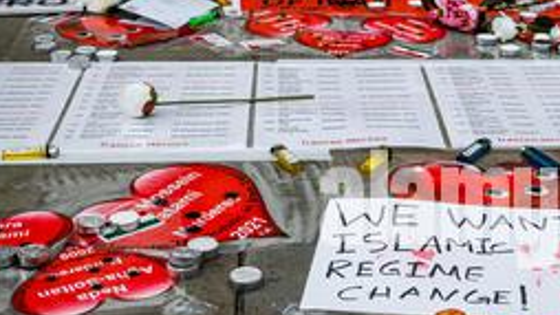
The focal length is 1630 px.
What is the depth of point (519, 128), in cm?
236.9
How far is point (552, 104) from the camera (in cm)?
247.0
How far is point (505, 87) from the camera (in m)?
2.539
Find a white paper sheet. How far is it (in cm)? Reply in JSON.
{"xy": [483, 261], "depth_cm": 198.2}
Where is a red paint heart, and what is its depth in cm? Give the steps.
Position in the image: (188, 208)
Edges: (82, 212), (263, 203)
Size in the image = √((263 − 82)² + (212 − 203)²) = 181 px
Real size ≈ 23.2 cm
Depth = focal length × real size ÷ size in the image = 1630 × 23.2 ÷ 181 = 208.9 cm
